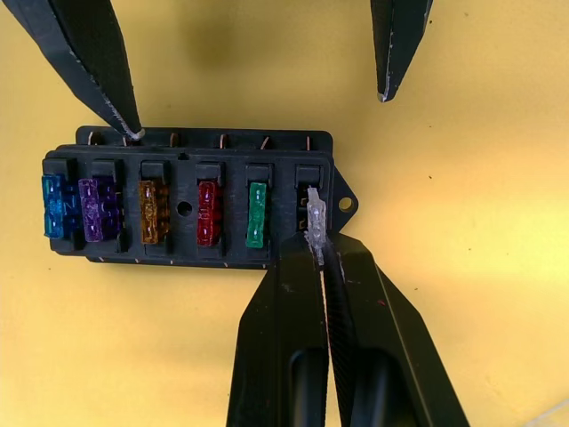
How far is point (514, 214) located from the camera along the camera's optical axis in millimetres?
134

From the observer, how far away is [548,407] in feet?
0.48

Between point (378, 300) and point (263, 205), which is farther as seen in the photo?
point (263, 205)

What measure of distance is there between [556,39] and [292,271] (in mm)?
130

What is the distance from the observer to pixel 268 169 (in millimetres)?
111

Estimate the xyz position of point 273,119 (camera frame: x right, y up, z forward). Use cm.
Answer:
(-0.4, 3.5, 13.0)

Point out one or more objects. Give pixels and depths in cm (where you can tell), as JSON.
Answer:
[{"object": "green fuse", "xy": [256, 216], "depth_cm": 11.2}, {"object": "clear fuse", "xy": [316, 223]}]

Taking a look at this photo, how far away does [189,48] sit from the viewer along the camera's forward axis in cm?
12.6

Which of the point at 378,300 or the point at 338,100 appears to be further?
the point at 338,100

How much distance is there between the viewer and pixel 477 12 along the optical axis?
119 millimetres

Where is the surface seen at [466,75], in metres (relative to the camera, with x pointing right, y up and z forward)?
(0.066, 0.049, 0.123)

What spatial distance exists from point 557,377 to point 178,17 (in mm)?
210

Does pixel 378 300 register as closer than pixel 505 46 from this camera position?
Yes

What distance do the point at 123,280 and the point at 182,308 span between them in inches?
1.08

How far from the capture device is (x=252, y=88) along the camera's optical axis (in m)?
0.13

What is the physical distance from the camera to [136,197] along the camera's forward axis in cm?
11.8

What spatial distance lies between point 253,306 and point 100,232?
0.233 ft

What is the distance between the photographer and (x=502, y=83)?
12.4cm
